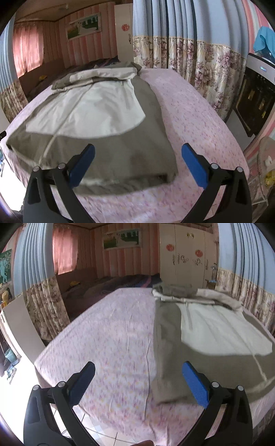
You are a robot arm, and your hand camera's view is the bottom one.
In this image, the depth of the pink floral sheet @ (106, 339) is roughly 26.2 cm.
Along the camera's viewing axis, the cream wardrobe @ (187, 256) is 195.4 cm out.
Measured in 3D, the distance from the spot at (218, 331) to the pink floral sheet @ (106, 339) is 31.8 cm.
